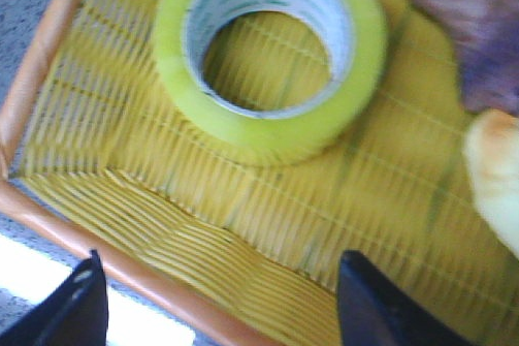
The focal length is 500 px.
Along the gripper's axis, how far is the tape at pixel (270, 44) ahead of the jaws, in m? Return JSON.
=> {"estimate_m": 0.204}
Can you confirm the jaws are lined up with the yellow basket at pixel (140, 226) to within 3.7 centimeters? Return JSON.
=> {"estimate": false}
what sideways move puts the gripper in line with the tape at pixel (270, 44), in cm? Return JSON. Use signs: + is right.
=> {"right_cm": 3.5}
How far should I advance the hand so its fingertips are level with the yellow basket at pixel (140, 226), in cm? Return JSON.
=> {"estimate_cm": 11.9}
